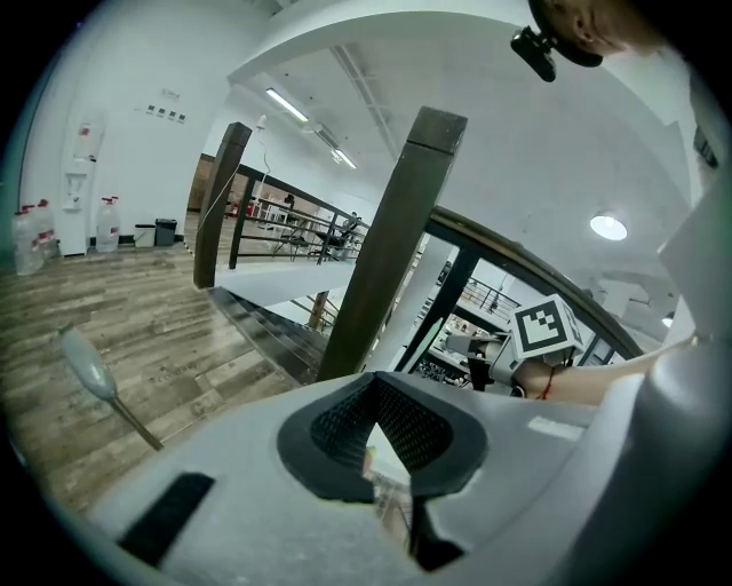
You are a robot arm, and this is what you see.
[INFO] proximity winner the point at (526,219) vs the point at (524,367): point at (524,367)
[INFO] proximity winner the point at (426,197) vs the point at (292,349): point at (426,197)
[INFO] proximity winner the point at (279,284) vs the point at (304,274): point at (279,284)
